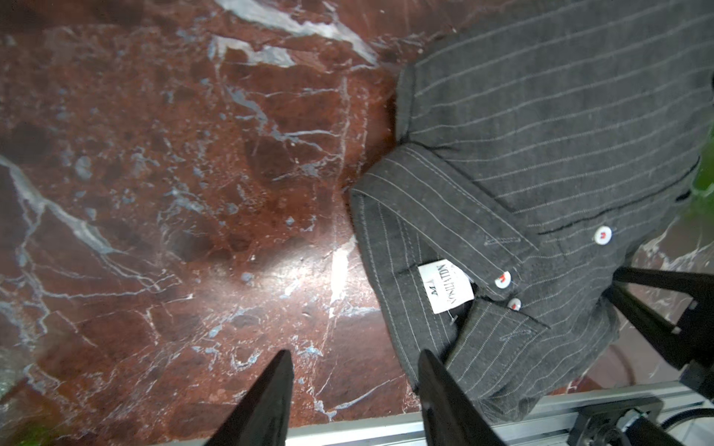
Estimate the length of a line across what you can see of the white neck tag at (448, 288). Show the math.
True span ≈ 3.2 cm
Edges: (439, 260), (455, 307)
Span in the image = √((455 - 439)² + (307 - 260)²) = 50 px
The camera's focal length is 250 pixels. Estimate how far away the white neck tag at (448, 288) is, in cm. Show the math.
Depth = focal length · true span / span in the image = 250 · 3.2 / 50 = 16.0 cm
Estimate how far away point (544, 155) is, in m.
0.140
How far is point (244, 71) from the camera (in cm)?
11.9
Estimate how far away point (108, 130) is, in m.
0.108
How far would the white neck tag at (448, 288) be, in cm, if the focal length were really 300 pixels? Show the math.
Depth = focal length · true span / span in the image = 300 · 3.2 / 50 = 19.2 cm
